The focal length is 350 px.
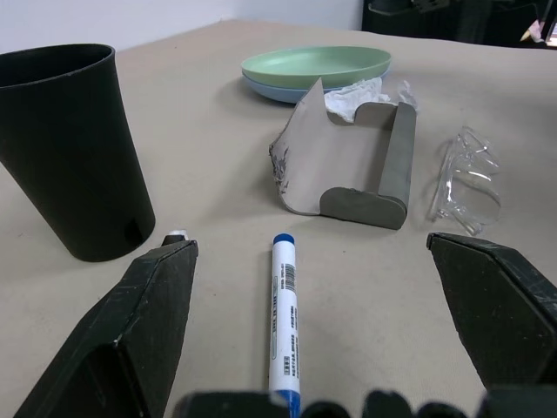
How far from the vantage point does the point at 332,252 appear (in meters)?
0.205

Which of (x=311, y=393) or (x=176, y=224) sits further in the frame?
(x=176, y=224)

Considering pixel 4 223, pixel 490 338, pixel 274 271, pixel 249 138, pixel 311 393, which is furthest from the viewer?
pixel 249 138

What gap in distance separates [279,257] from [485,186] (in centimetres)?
16.2

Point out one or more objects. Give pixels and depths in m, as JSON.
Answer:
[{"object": "light blue plate", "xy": [261, 86], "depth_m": 0.373}]

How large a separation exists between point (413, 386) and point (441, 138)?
22.3 centimetres

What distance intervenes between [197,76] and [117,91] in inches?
12.40

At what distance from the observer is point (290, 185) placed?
0.245 meters

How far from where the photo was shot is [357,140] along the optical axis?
303mm

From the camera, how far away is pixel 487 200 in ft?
0.766

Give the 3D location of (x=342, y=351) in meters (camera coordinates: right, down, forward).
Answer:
(0.030, 0.065, 0.159)

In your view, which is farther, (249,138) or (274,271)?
(249,138)

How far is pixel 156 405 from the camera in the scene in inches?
2.67

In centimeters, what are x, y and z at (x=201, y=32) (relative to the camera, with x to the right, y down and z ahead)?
(-15.8, -36.5, 69.8)

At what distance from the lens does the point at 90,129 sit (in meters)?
0.163

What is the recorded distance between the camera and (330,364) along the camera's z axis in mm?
155

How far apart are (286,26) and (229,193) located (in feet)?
1.909

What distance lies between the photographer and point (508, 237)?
20.8cm
